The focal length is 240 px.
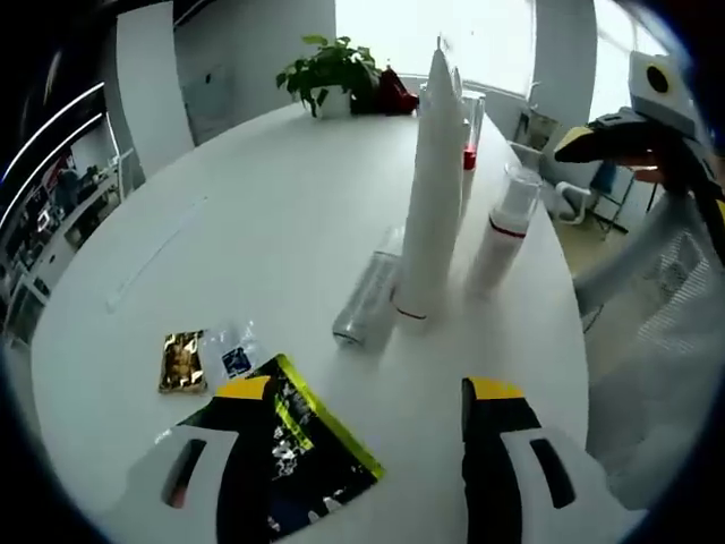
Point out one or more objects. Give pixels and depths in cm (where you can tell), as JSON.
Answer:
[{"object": "clear bottle", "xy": [368, 297]}, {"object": "red collar", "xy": [470, 161], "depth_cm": 12.6}, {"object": "tall white tube", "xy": [425, 193], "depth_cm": 9.1}, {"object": "potted plant", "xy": [329, 70], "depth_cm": 57.2}, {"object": "gold sachet", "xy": [182, 360], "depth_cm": 16.3}, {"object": "red band", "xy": [504, 227]}]

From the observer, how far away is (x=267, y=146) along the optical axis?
541mm

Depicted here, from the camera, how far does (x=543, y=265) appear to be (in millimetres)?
232

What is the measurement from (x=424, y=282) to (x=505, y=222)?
73mm

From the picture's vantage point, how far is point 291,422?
0.139m

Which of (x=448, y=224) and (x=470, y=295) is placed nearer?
(x=448, y=224)

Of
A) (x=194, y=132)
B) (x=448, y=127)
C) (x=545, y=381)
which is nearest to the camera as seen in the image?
(x=448, y=127)

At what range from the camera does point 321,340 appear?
0.609 feet

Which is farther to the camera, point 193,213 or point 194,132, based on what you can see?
point 194,132

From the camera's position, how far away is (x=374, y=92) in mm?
681

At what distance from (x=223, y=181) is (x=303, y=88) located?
0.508 m

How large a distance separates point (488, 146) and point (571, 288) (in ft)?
1.587

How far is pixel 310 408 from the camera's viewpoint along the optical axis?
0.147 meters

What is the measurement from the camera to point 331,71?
1.885 ft

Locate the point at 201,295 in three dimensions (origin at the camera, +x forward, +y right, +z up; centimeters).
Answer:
(21.7, -18.2, -2.5)

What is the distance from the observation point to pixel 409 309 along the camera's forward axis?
0.513 ft

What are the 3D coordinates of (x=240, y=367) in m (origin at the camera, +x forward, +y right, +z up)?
(0.166, -0.104, -0.078)

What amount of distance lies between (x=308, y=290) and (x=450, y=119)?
0.618 feet
